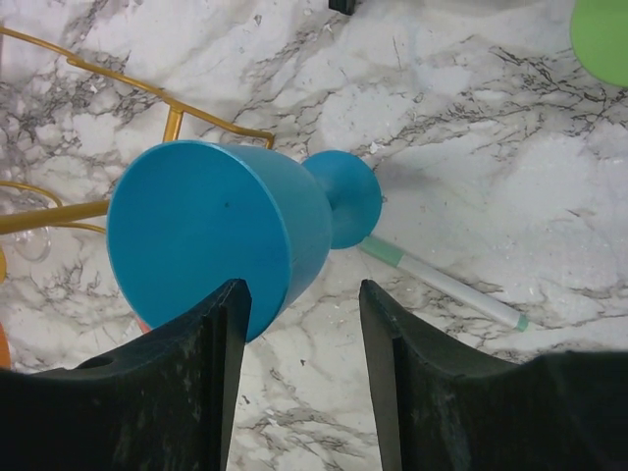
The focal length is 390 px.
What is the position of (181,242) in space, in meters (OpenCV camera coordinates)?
(-0.064, 0.002, 0.181)

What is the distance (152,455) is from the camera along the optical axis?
0.07 m

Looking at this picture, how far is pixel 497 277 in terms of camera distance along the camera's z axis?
260mm

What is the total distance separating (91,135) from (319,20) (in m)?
0.25

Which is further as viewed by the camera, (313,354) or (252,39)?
(313,354)

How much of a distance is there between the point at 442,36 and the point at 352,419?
0.30 m

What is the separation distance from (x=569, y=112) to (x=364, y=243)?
15.3 centimetres

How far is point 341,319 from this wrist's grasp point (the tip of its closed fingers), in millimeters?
169

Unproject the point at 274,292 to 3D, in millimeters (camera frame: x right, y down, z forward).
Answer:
(-20, 25, 180)

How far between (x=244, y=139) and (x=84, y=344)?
31.8 centimetres

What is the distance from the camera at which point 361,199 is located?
0.27m

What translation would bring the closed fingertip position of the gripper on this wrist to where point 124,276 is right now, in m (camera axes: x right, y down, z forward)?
(-0.075, -0.004, 0.011)

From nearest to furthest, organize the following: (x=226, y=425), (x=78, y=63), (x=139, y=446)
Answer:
1. (x=139, y=446)
2. (x=226, y=425)
3. (x=78, y=63)

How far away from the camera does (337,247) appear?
29.1cm

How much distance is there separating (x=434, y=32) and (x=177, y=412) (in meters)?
0.26

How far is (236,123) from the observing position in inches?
12.27

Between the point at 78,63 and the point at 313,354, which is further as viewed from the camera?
the point at 78,63

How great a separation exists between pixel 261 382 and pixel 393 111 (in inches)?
10.17

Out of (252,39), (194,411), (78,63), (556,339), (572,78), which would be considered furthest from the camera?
(78,63)

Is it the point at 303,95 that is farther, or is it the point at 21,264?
the point at 21,264

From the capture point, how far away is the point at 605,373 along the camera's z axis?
0.102 ft

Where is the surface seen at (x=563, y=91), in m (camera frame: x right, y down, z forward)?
(0.147, -0.087, 0.226)

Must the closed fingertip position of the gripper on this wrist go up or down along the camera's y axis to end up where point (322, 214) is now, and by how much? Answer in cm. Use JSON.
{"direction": "up", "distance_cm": 3.0}

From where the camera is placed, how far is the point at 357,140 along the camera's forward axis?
0.28 metres

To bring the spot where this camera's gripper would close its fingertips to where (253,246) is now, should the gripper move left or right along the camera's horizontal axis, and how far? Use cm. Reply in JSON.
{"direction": "left", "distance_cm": 2.6}

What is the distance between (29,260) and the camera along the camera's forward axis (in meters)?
0.45

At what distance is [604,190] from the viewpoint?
228mm
